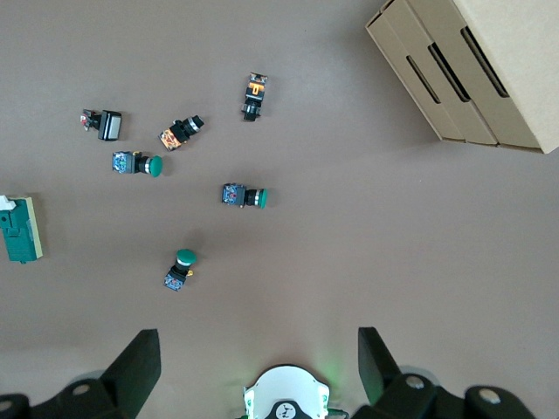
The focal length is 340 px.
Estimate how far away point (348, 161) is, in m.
0.620
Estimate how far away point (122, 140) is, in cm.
60.5
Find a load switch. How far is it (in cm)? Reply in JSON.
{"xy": [19, 229], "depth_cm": 61.0}
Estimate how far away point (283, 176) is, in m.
0.626
